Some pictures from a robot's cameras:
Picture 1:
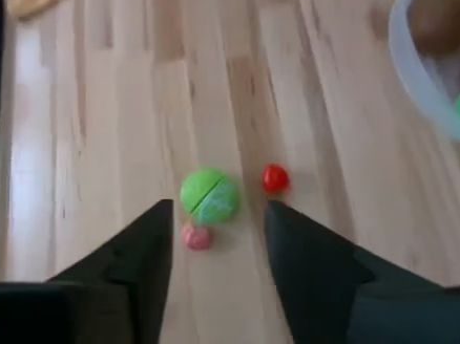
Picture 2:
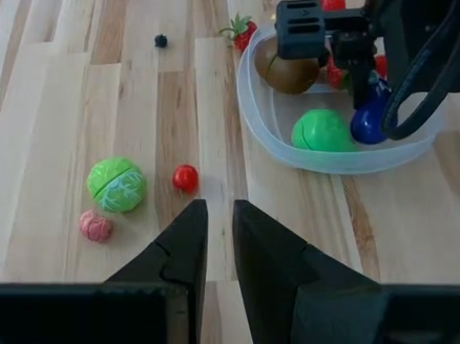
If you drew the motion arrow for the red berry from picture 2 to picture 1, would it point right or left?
Right
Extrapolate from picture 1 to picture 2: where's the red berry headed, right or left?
Left
